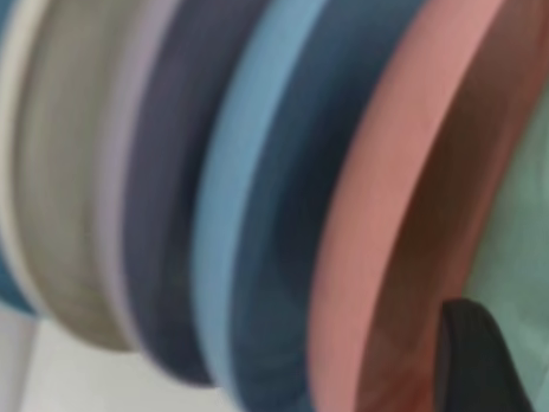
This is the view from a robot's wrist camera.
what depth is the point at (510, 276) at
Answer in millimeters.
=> 162 mm
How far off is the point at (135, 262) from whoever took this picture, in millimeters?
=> 206 mm
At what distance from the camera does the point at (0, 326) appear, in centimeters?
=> 45.6 cm
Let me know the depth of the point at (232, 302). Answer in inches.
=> 7.5 in
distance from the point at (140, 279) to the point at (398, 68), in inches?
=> 3.7 in
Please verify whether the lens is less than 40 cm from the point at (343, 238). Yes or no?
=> yes
